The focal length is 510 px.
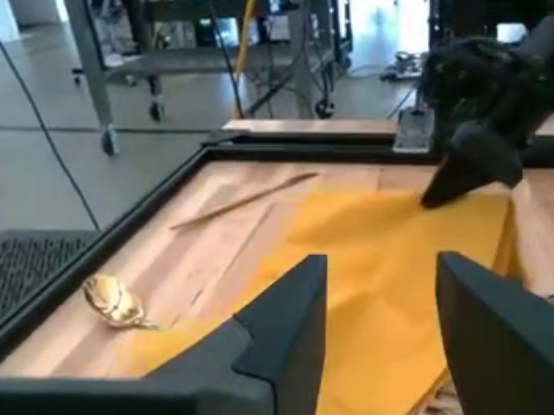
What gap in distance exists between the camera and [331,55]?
3.041m

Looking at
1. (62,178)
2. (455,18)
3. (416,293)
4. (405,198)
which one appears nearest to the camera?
(416,293)

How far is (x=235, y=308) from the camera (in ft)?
1.551

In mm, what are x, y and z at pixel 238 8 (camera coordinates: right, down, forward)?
(-219, -1171, 3001)

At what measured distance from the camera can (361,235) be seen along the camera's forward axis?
501mm

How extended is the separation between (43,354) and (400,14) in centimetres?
471.4

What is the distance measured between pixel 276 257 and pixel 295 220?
0.049 meters

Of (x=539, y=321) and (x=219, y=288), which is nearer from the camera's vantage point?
(x=539, y=321)

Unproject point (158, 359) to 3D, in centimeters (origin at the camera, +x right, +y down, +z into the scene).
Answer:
(-9.5, 12.4, 43.4)

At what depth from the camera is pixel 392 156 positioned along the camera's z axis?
2.310 ft

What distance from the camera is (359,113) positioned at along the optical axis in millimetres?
3059

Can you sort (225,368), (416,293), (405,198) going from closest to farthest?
(225,368) < (416,293) < (405,198)

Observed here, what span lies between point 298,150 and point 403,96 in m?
2.733

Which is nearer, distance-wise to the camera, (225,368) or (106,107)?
(225,368)

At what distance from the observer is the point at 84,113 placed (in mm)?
3649

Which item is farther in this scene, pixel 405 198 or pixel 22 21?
pixel 22 21

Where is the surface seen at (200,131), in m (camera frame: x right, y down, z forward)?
(-0.449, -0.463, 3.145)

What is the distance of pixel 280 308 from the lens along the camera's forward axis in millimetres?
78

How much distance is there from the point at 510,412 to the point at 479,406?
1.2 centimetres

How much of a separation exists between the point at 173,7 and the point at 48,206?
147.9 cm

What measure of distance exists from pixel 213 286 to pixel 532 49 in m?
0.355

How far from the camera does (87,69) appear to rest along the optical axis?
2889mm

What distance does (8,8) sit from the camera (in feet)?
18.498
